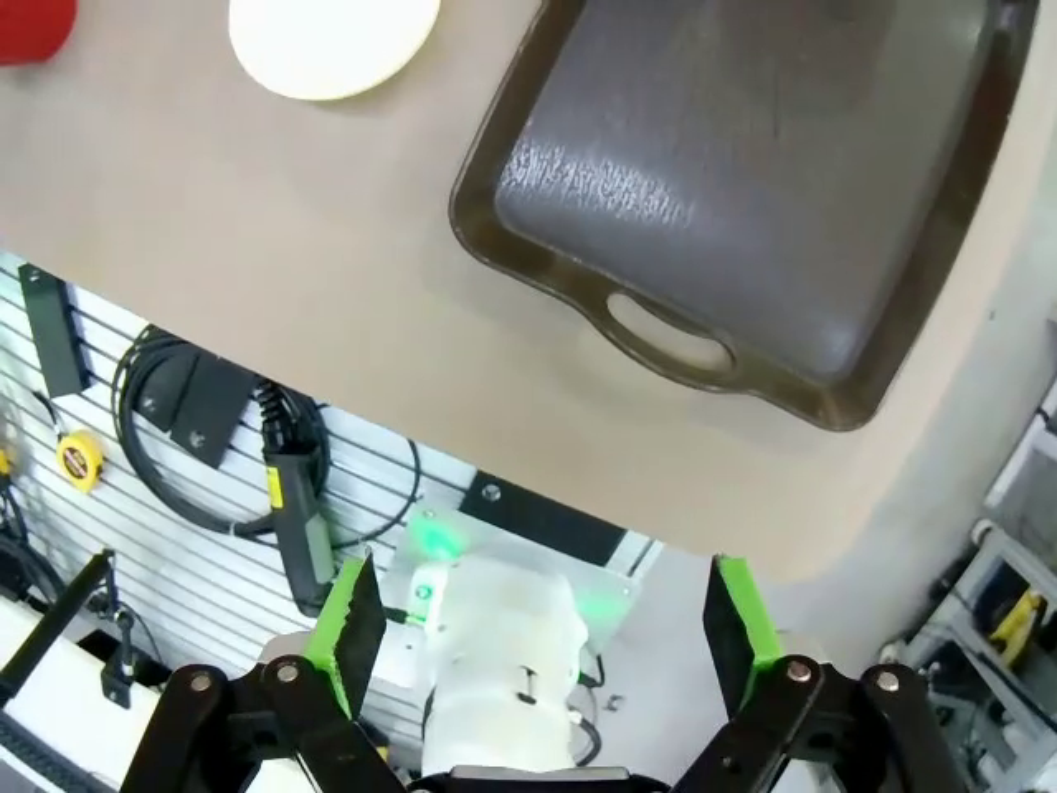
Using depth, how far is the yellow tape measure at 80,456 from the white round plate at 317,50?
My estimate is 53.5 cm.
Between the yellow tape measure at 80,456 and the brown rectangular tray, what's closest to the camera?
I'd say the brown rectangular tray.
